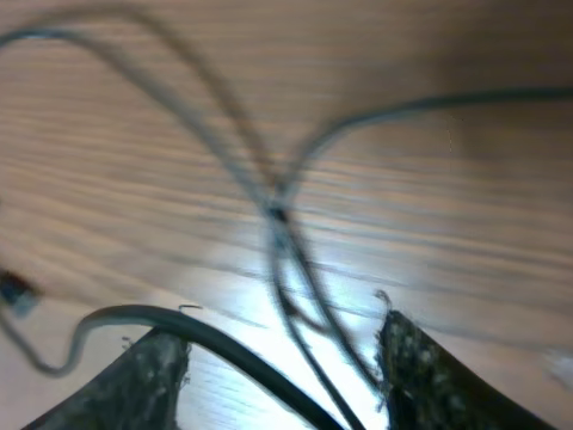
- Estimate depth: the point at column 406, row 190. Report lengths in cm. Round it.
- 16 cm
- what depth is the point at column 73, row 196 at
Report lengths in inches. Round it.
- 9 in
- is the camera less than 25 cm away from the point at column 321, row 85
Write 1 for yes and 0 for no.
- 1
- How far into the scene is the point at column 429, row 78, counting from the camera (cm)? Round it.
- 15 cm
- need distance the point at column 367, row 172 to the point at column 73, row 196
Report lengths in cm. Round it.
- 17 cm
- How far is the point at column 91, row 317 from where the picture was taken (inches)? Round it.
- 9 in
